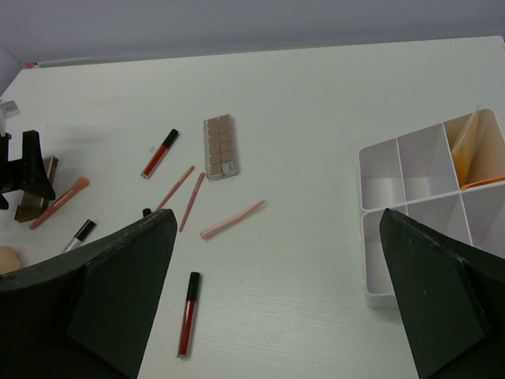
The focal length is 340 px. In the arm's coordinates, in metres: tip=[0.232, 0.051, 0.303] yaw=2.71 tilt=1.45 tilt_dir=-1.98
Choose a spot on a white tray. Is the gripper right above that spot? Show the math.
White tray: pixel (373, 261)
Where the gripper would land: (328, 332)
Error right in the image ≈ 0.062 m
Error up in the image ≈ 0.078 m
Image right, in the arm's axes = (cos(yaw), sin(yaw)) = (cos(2.71), sin(2.71)) = (-0.908, 0.418)
Image up, in the arm's axes = (-sin(yaw), cos(yaw)) = (-0.418, -0.908)
Move = error right × image right + error up × image up = 0.062 × (-0.908, 0.418) + 0.078 × (-0.418, -0.908) = (-0.089, -0.045) m
Target = tip + move = (0.232, 0.051) + (-0.089, -0.045) = (0.143, 0.006) m
Length of the move = √((-0.089)² + (-0.045)²) = 0.100 m
Lined up (within 0.02 m)? 0.100 ≥ 0.02, so no
